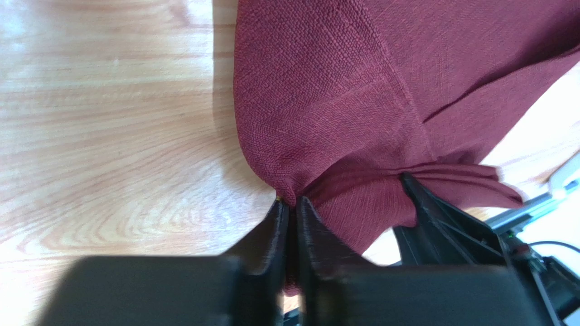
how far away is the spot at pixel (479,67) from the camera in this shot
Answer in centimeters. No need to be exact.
Looks like 18 cm.

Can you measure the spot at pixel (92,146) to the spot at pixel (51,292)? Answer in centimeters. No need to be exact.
They're about 8 cm apart.

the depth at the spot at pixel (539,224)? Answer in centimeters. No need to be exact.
Around 63 cm.

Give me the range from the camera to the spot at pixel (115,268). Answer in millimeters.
The spot at pixel (115,268) sits about 33 mm away.

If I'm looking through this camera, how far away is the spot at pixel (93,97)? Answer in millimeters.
Roughly 94 mm from the viewpoint.

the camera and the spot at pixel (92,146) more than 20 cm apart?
Nope.

